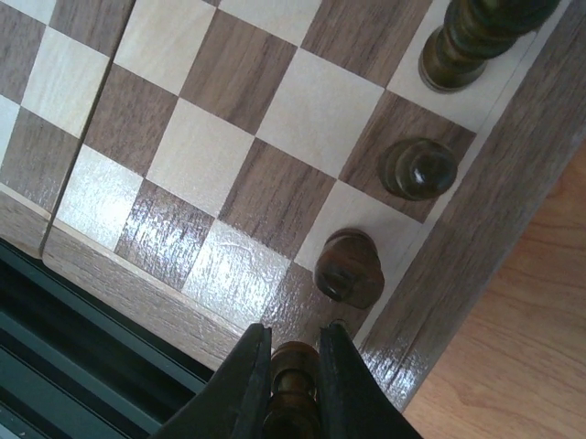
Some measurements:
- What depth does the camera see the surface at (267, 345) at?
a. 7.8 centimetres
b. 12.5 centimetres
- a
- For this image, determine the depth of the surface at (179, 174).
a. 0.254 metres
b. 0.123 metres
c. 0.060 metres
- b
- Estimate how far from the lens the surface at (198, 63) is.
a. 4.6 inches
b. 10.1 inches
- a
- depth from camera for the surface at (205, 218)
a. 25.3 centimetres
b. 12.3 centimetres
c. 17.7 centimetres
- b
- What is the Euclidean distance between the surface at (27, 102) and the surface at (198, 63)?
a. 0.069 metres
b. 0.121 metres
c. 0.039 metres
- a
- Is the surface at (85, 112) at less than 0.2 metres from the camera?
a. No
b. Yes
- b
